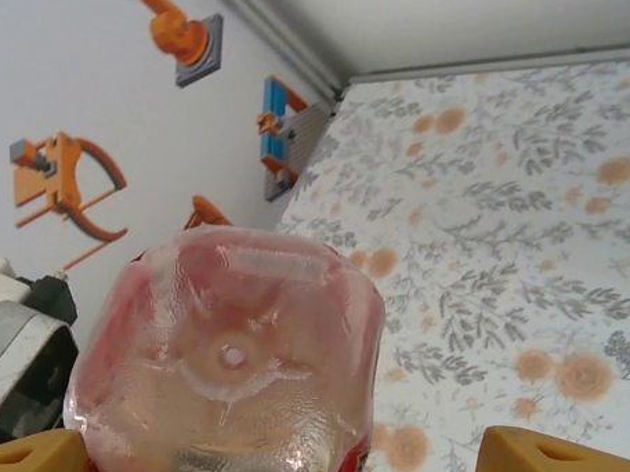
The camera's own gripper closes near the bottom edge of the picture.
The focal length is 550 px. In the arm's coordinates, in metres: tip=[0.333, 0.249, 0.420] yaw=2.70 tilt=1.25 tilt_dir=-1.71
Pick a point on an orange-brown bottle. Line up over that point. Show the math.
Orange-brown bottle: at (218, 402)
Going straight down, the gripper lands at: (283, 455)
Offset right in the picture: about -0.004 m
Offset up in the picture: about 0.006 m
Picture right, in the arm's axes = (cos(yaw), sin(yaw)) = (cos(2.70), sin(2.70)) = (-0.904, 0.427)
Picture up, in the arm's axes = (-sin(yaw), cos(yaw)) = (-0.427, -0.904)
Move = offset right * picture right + offset up * picture up = -0.004 * (-0.904, 0.427) + 0.006 * (-0.427, -0.904) = (0.001, -0.007) m
Goal = tip + move = (0.333, 0.249) + (0.001, -0.007) = (0.334, 0.242) m
Distance to move = sqrt(0.001^2 + (-0.007)^2) = 0.007 m
Lined up before moving (within 0.02 m)? 0.007 < 0.02, so yes
